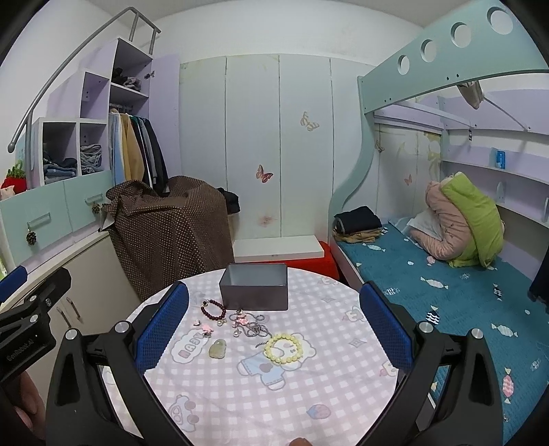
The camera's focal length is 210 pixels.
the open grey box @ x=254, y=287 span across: 14.1 cm
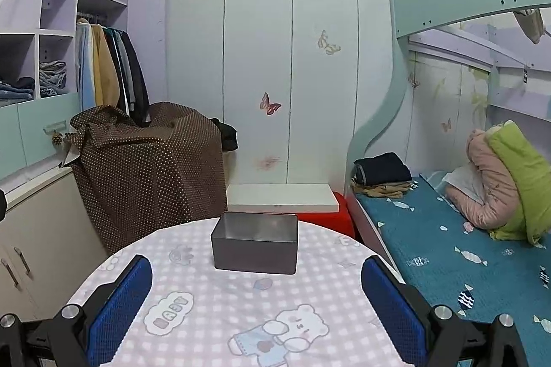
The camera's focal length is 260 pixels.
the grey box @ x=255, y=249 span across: 14.0 cm
